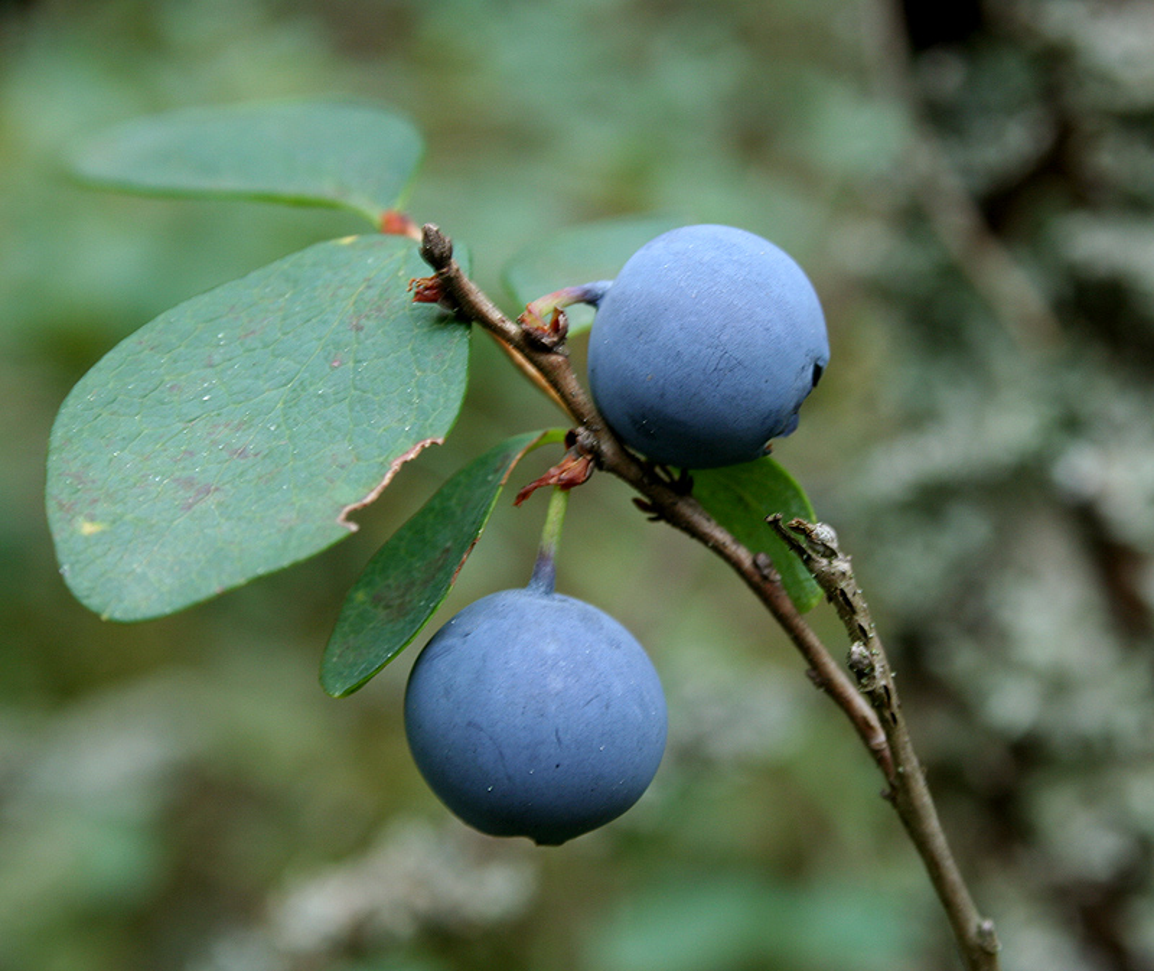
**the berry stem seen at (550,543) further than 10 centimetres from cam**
no

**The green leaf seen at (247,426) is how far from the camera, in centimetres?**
5.6 centimetres

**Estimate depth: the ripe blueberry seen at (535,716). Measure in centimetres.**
5.7 centimetres

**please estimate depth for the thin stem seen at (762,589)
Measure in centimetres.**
6.0 centimetres

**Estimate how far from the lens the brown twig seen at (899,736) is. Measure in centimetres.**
5.8 centimetres

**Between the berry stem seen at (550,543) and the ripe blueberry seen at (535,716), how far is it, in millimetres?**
9 millimetres

